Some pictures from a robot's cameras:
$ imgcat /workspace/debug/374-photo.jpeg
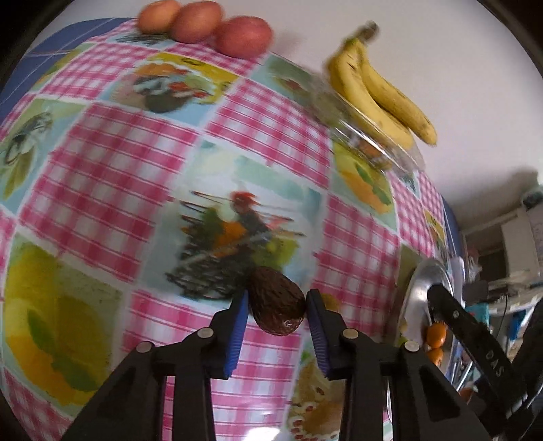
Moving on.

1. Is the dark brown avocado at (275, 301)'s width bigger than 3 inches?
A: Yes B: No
B
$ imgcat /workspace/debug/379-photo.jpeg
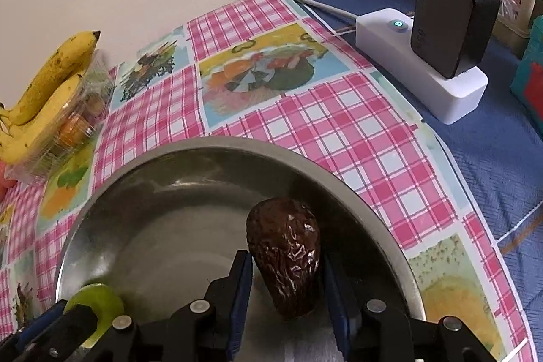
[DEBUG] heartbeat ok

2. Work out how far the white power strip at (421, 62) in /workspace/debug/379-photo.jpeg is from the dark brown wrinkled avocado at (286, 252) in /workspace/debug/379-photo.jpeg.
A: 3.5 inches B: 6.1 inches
B
